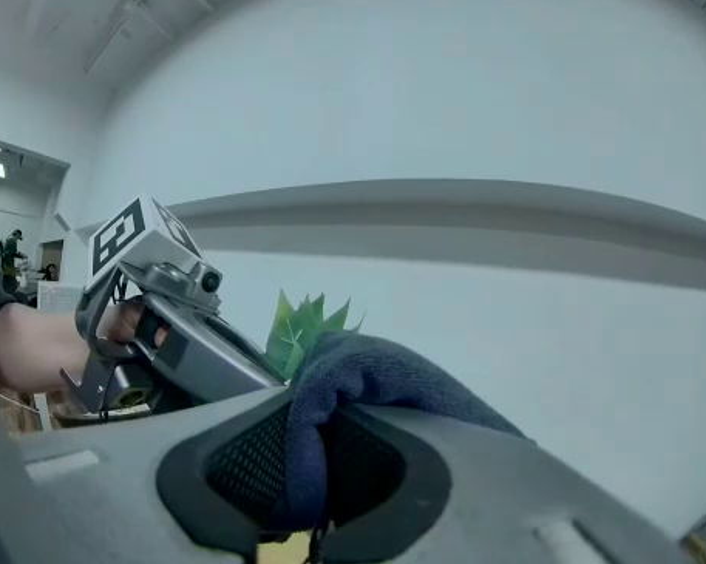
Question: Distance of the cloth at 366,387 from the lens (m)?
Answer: Around 0.087 m.

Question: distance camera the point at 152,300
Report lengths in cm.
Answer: Roughly 10.9 cm.

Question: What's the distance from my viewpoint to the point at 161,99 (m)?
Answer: 0.845 m, roughly.

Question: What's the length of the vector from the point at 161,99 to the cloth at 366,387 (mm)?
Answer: Estimated: 1708 mm.

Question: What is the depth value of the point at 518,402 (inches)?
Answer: It's 21.0 in away.

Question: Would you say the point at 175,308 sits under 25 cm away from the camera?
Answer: Yes.

